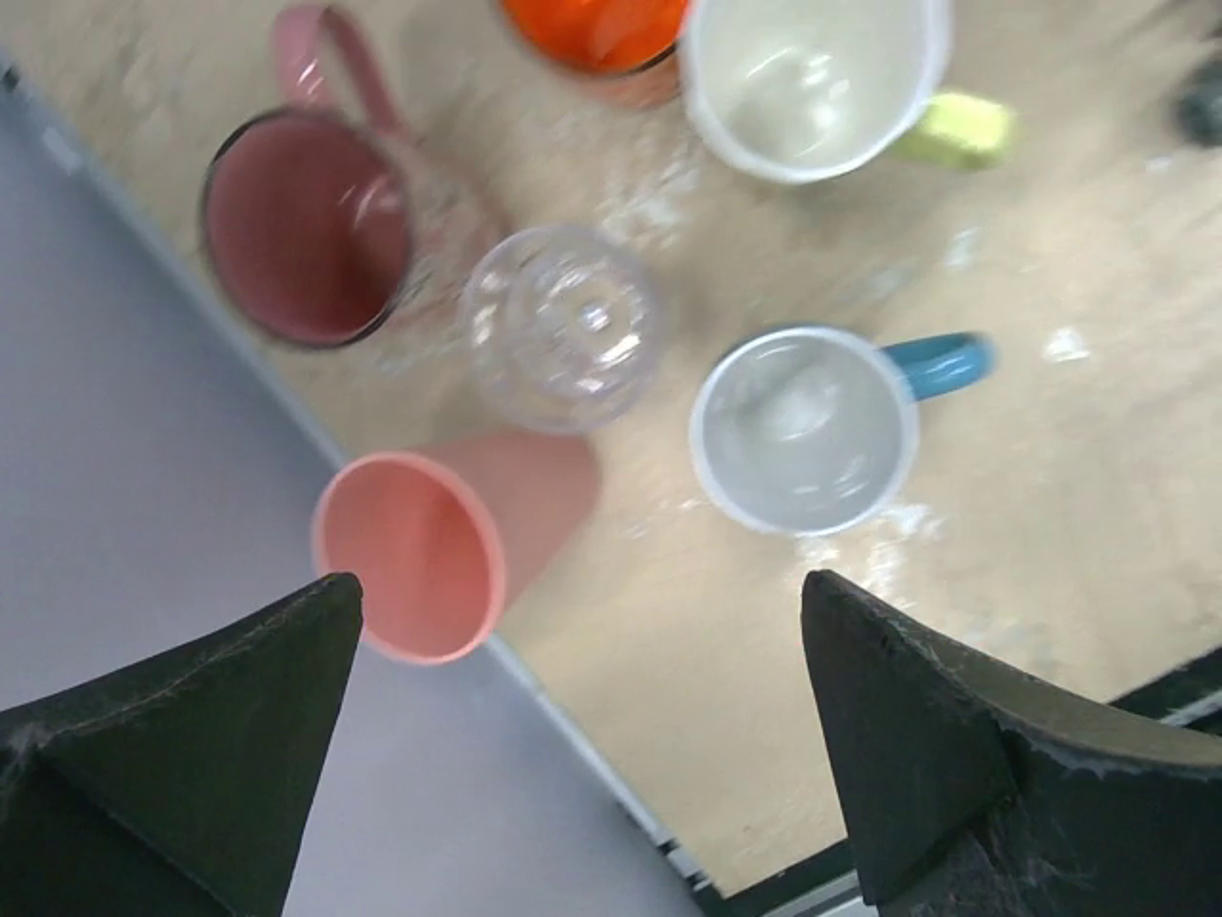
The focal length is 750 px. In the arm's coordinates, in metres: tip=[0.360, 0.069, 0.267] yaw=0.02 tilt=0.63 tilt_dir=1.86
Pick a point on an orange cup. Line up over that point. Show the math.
Orange cup: pixel (455, 553)
Spot straight below the gripper: (692, 403)
Offset right in the image ≈ -0.096 m
Offset up in the image ≈ -0.056 m
Image right, in the arm's axes = (cos(yaw), sin(yaw)) = (cos(0.02), sin(0.02)) = (1.000, 0.020)
Image up, in the arm's axes = (-sin(yaw), cos(yaw)) = (-0.020, 1.000)
Move = offset right × image right + offset up × image up = -0.096 × (1.000, 0.020) + (-0.056) × (-0.020, 1.000) = (-0.095, -0.058) m
Target = tip + move = (0.360, 0.069) + (-0.095, -0.058) = (0.265, 0.011) m
Distance to move = √((-0.095)² + (-0.058)²) = 0.111 m
Already lined up (within 0.02 m)? 0.111 ≥ 0.02, so no
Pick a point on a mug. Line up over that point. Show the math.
Mug: pixel (804, 428)
Spot straight below the gripper: (692, 403)
Offset right in the image ≈ 0.058 m
Offset up in the image ≈ -0.010 m
Image right, in the arm's axes = (cos(yaw), sin(yaw)) = (cos(0.02), sin(0.02)) = (1.000, 0.020)
Image up, in the arm's axes = (-sin(yaw), cos(yaw)) = (-0.020, 1.000)
Move = offset right × image right + offset up × image up = 0.058 × (1.000, 0.020) + (-0.010) × (-0.020, 1.000) = (0.058, -0.009) m
Target = tip + move = (0.360, 0.069) + (0.058, -0.009) = (0.418, 0.060) m
Distance to move = √(0.058² + (-0.009)²) = 0.059 m
Already lined up (within 0.02 m)? 0.059 ≥ 0.02, so no
